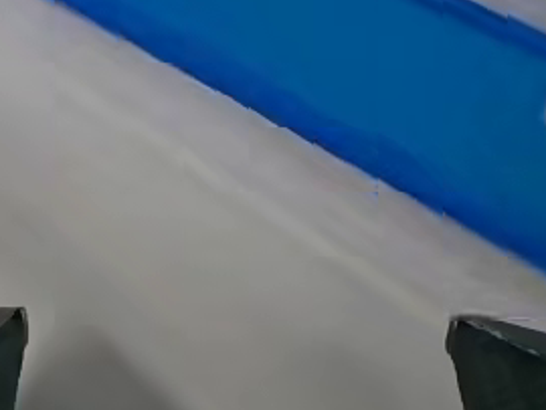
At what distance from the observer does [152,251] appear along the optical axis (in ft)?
0.441

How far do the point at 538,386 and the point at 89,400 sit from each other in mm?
60

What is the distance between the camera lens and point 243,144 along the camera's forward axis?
157 millimetres

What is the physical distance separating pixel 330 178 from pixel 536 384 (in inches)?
3.03

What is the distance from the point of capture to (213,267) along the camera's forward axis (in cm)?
13.4

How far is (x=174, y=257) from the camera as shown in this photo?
13.4cm

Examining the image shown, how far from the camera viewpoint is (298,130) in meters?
0.159

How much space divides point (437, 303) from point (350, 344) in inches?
0.70

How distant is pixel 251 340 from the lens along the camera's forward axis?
122mm

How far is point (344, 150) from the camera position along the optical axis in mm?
156

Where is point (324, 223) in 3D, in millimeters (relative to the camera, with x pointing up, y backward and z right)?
(-3, -145, 9)

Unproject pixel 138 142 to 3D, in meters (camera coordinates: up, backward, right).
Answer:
(0.012, -0.154, -0.026)

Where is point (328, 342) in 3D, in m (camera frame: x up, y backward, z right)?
(-0.021, -0.123, 0.008)

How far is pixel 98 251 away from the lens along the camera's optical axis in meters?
0.132

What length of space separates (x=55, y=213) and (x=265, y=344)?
44mm

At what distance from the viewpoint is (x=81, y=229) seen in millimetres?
135

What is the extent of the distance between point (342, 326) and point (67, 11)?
0.097 m
